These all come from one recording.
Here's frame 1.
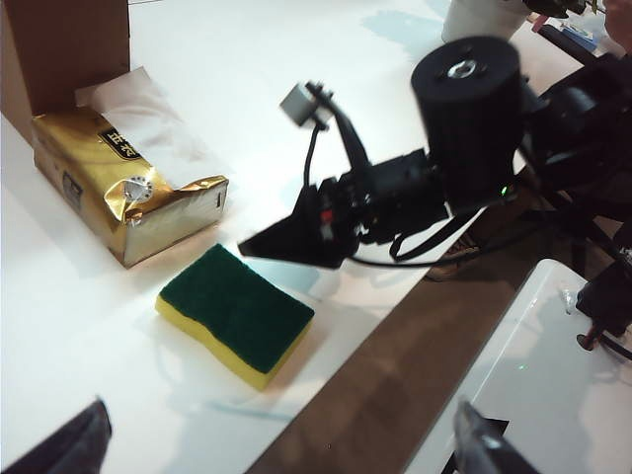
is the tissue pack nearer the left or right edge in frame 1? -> Left.
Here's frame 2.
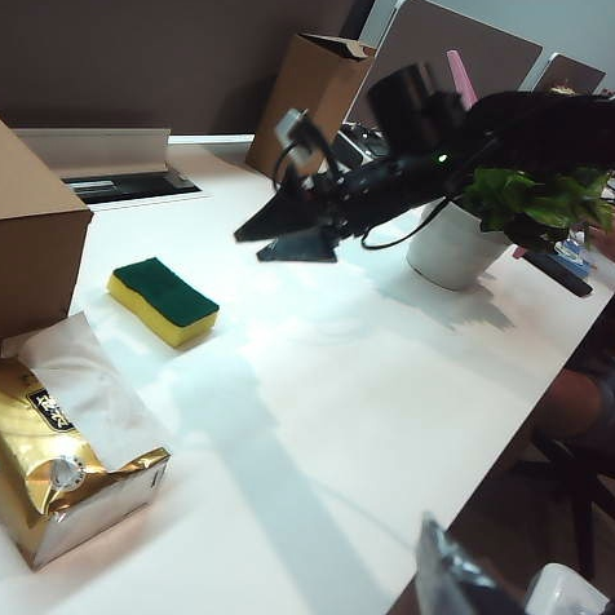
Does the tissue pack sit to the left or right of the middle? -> Left.
